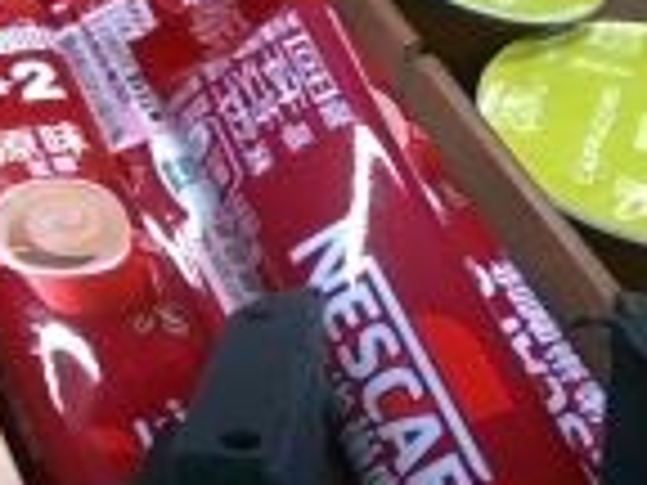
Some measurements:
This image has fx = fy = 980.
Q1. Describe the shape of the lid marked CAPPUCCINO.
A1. It looks round.

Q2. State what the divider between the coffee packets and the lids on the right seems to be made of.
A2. It seems to be made of wood.

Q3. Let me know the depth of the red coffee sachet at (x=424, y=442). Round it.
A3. 0.10 m

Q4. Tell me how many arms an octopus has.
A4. Eight arms

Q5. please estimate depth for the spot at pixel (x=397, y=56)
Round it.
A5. 0.14 m

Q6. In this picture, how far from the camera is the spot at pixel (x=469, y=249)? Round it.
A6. 0.12 m

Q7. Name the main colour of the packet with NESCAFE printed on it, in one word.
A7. Red

